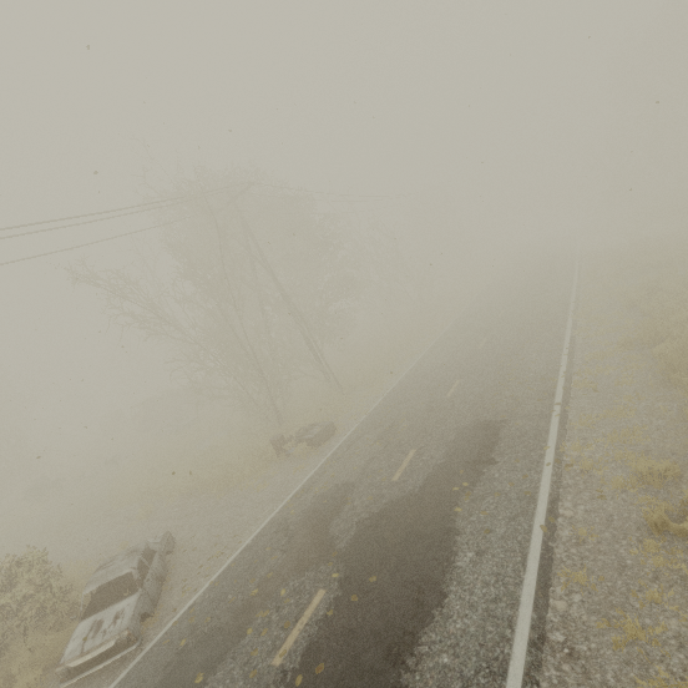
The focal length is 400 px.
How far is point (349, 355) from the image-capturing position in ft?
99.1

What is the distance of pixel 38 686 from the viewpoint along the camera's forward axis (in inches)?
331

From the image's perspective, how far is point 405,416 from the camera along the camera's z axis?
1439cm

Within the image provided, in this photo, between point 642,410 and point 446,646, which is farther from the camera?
point 642,410

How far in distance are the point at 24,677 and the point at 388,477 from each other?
9082mm

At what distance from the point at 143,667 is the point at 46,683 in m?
3.11

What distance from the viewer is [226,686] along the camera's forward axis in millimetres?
6544

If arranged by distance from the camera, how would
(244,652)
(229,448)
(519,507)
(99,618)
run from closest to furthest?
(244,652) < (519,507) < (99,618) < (229,448)

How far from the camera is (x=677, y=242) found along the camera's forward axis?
23472mm

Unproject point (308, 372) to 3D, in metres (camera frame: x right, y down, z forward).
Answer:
(-2.81, 2.18, 30.99)

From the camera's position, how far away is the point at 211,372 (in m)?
17.2

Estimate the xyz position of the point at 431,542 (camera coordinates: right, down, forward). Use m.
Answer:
(1.71, 3.89, 7.91)

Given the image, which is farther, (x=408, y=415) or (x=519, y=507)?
(x=408, y=415)

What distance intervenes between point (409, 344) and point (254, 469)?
1369cm

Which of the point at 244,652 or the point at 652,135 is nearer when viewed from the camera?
the point at 244,652

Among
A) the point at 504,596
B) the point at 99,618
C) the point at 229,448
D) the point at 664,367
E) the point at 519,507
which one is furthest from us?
the point at 229,448

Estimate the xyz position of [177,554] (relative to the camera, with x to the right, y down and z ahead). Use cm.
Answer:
(-510, 641, 1204)

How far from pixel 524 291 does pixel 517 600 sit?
2356 centimetres

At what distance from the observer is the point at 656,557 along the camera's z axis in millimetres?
6015

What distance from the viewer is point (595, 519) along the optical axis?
7.29m

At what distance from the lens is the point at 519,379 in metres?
13.7

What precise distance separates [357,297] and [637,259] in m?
16.4
